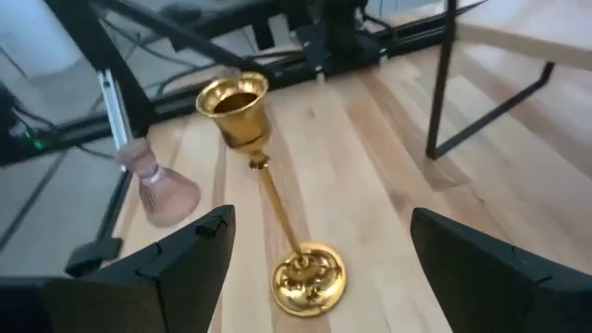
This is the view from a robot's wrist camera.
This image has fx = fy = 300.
**how far is the hand from the gold candlestick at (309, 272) at the finger tips**
Around 17.4 cm, I'd say.

